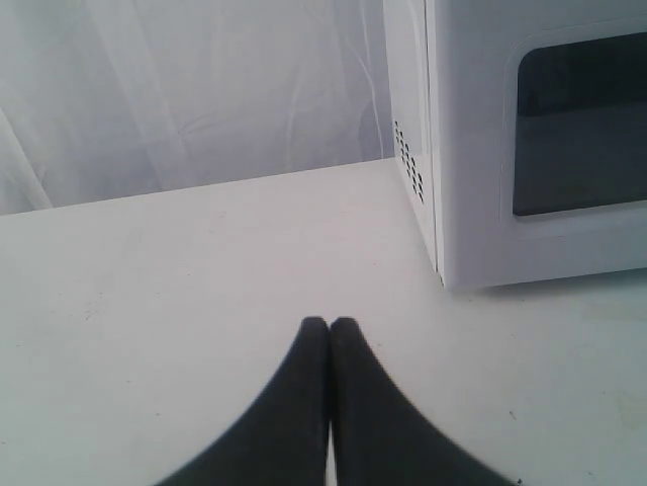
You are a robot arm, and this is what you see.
Which is more close to camera, the spot at pixel 51,350 or the spot at pixel 128,253?
A. the spot at pixel 51,350
B. the spot at pixel 128,253
A
Which is more close to camera, the spot at pixel 375,52 or the spot at pixel 614,255?
A. the spot at pixel 375,52
B. the spot at pixel 614,255
B
Which is more close to camera, the spot at pixel 558,234 or the spot at pixel 450,461?
A. the spot at pixel 558,234
B. the spot at pixel 450,461
B
Give me the range from the camera to the spot at pixel 193,431.
A. 34.0 cm
B. 73.9 cm
A
Estimate, in the real 3D scene, the distance from the spot at pixel 614,255 to the spot at pixel 375,52.
A. 7.8 cm
B. 35.5 cm
C. 3.6 cm
D. 16.6 cm
B
